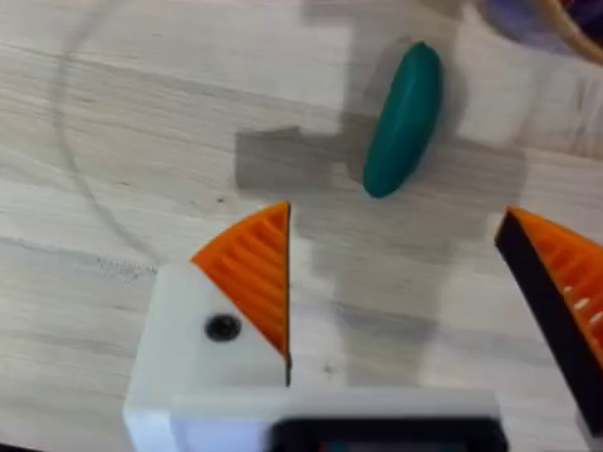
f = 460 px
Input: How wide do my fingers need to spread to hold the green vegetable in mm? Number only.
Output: 33
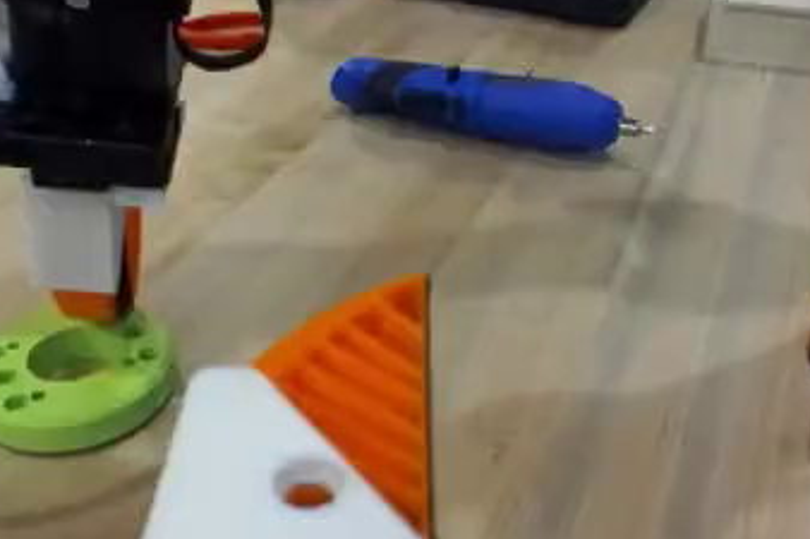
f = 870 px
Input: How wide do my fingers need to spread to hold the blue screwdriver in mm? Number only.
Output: 45
